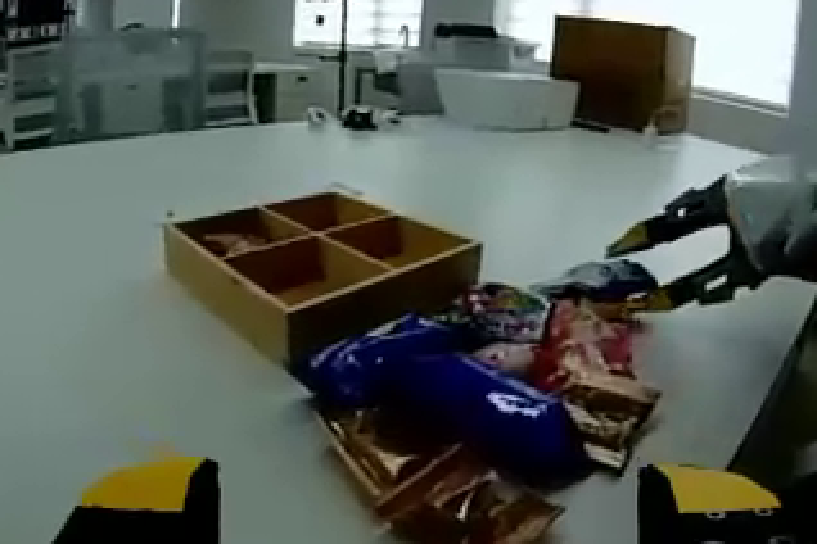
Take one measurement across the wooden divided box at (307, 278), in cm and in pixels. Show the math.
True span ~ 23.6 cm
Endpoints: (199, 299), (479, 246)
Span in pixels = sqrt((479 - 199)**2 + (299 - 246)**2) = 285 px
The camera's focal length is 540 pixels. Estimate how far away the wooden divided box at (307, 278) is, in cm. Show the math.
Distance from the camera = focal length * true span / span in pixels = 540 * 23.6 / 285 = 44.7 cm
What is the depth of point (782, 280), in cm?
53.2
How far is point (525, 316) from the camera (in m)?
0.382
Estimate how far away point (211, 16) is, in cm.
563.6
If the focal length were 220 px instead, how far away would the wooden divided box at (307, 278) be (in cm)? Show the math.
Distance from the camera = focal length * true span / span in pixels = 220 * 23.6 / 285 = 18.2 cm
